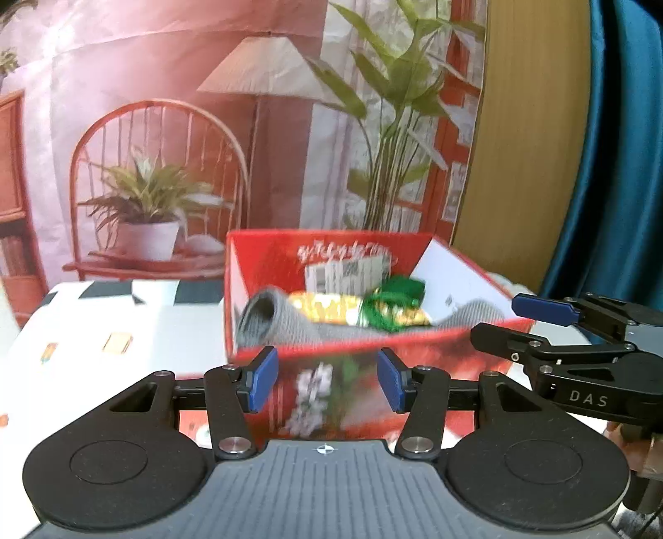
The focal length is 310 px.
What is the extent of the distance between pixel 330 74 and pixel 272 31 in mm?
143

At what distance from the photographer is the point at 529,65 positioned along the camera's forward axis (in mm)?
479

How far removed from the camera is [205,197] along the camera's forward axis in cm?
56.4

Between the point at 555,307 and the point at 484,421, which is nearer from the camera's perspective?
the point at 484,421

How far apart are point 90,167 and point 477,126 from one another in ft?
2.818

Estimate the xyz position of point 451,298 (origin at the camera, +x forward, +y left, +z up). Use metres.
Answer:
(0.386, -0.166, -0.025)

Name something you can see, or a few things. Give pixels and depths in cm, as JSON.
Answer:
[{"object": "grey knitted cloth", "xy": [286, 324], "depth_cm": 21.6}, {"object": "white patterned tablecloth", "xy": [124, 327], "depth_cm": 36.8}]

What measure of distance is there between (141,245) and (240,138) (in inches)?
11.98

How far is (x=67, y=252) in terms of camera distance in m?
0.524

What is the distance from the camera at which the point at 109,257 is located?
56.2 centimetres

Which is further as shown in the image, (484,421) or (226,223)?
(226,223)

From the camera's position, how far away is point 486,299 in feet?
1.108

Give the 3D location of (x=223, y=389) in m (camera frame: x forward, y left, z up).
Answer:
(0.085, 0.031, -0.033)

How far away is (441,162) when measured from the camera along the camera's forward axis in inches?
25.07

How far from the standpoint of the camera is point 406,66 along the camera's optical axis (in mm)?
513

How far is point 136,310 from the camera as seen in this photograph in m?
0.407

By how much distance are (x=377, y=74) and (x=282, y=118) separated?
8.37 inches

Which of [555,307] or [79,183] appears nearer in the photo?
[555,307]
